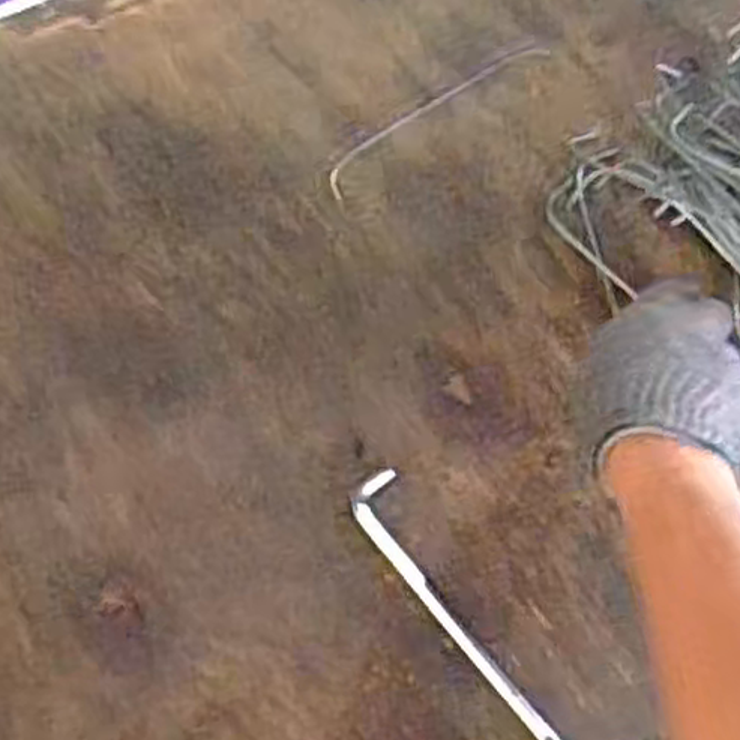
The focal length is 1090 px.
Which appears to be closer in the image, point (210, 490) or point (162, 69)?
point (210, 490)

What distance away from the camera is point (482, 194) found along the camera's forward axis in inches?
28.17

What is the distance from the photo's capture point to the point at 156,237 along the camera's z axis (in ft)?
2.327

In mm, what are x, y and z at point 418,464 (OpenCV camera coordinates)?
(28, 56, 638)

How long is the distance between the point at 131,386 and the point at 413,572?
20.5 centimetres

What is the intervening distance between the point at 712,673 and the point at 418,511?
0.237 m

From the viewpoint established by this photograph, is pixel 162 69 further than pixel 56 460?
Yes

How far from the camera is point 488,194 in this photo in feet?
2.350

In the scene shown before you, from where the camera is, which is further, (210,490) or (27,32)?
(27,32)

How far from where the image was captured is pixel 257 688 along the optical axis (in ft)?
1.916

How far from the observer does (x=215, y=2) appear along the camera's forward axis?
79.9 centimetres

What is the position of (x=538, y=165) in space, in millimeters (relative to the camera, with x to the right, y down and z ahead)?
(112, -135, 724)

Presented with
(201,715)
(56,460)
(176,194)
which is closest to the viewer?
(201,715)

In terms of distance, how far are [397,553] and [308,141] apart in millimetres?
293

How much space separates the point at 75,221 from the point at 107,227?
0.021 meters

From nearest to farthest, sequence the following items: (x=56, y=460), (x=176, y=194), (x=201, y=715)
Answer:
(x=201, y=715) < (x=56, y=460) < (x=176, y=194)

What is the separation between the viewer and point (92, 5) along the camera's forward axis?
80.1cm

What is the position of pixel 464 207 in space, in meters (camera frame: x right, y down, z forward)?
(0.062, -0.106, 0.713)

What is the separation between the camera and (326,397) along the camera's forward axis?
65.9 centimetres

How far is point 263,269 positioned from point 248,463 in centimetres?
13.3

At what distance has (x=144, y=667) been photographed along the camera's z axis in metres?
0.590

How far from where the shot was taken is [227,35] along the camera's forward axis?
78.4 centimetres

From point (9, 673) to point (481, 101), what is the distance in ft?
1.549
